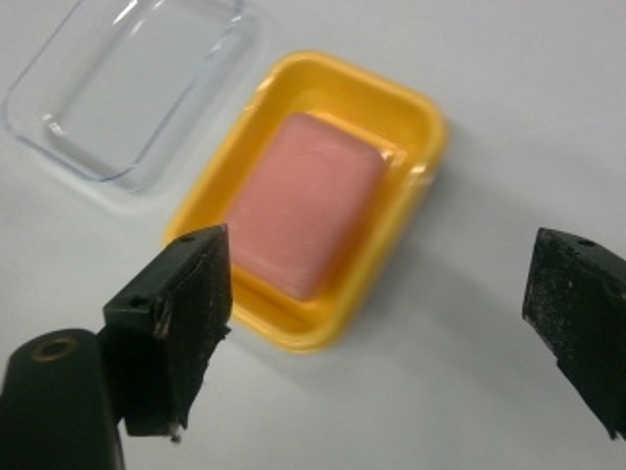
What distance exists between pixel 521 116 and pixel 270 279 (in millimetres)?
155

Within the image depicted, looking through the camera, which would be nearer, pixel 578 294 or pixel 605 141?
pixel 578 294

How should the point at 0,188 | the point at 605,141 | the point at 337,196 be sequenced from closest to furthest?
1. the point at 337,196
2. the point at 605,141
3. the point at 0,188

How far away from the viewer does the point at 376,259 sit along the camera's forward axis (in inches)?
7.04

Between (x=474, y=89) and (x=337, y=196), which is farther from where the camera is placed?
(x=474, y=89)

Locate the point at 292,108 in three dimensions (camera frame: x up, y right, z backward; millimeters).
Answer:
(66, -10, -222)

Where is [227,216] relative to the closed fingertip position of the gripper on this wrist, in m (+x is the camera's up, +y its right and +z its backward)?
(0.015, -0.052, -0.079)

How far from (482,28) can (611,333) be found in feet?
0.705

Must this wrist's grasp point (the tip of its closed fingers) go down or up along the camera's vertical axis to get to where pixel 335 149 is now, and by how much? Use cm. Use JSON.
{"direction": "up", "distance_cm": 4.4}

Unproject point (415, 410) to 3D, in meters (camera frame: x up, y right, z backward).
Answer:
(-0.081, 0.048, -0.194)

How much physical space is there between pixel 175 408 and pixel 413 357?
0.493ft

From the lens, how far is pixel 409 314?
0.204 metres

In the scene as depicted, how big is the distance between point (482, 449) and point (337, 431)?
0.065 meters

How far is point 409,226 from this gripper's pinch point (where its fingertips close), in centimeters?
10.8

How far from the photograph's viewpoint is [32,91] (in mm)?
278

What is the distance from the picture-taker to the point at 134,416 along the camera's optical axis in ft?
0.229

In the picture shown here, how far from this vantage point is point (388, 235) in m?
0.180

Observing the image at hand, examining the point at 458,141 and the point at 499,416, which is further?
the point at 458,141

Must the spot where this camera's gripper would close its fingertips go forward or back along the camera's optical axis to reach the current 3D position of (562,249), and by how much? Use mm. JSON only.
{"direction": "back", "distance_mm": 28}

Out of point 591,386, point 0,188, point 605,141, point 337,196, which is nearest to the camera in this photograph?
point 591,386

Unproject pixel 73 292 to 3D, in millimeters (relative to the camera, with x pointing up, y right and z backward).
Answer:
(-32, -131, -239)

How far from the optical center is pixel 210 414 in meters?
0.210

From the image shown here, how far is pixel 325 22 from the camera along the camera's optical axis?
0.252m

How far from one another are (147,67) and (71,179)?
0.082 m

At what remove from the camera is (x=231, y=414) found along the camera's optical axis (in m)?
0.208

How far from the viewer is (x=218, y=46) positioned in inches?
10.28

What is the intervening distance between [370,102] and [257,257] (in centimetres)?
9.4
